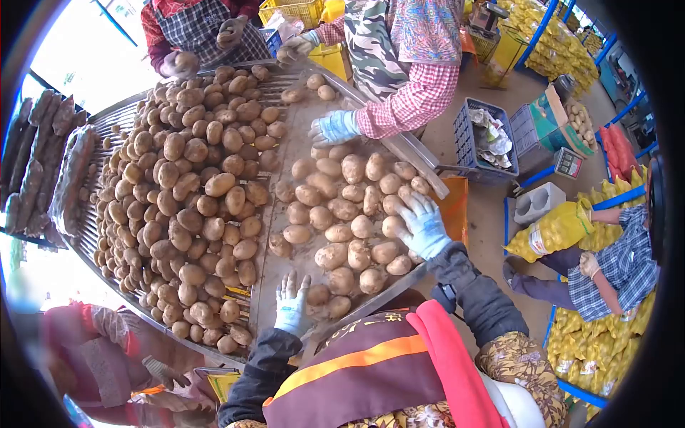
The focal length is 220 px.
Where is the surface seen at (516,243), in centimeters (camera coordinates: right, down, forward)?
(108.1, 18.4, 94.3)

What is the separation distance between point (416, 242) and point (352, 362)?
27.6 cm

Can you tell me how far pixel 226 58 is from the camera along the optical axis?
0.611 meters

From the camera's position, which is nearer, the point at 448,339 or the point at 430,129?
the point at 448,339

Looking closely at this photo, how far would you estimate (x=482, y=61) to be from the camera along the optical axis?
1.363 metres

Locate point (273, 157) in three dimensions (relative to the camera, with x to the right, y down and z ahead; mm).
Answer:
(-157, -145, 551)

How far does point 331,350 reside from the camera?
0.283 meters

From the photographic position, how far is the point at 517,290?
34.24 inches

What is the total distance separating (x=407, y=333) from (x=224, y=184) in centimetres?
48.4

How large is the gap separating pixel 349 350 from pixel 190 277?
417 mm

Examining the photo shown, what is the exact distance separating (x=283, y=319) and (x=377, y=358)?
0.255 m

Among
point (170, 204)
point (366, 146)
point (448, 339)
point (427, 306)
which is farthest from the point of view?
point (366, 146)

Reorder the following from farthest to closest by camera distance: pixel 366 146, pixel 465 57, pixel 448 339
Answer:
pixel 465 57 > pixel 366 146 > pixel 448 339

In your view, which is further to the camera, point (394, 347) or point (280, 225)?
point (280, 225)

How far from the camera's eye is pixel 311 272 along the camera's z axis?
21.50 inches

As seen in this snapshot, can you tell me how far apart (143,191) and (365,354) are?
2.120 ft

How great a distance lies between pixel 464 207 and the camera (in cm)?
60.5

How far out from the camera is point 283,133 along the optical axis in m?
0.597

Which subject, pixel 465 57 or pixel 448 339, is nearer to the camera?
pixel 448 339

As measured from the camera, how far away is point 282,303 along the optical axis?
1.491ft

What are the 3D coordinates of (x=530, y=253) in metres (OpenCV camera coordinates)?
(1.117, 0.237, 0.840)

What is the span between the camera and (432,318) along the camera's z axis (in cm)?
26.1

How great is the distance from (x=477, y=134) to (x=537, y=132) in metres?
0.411
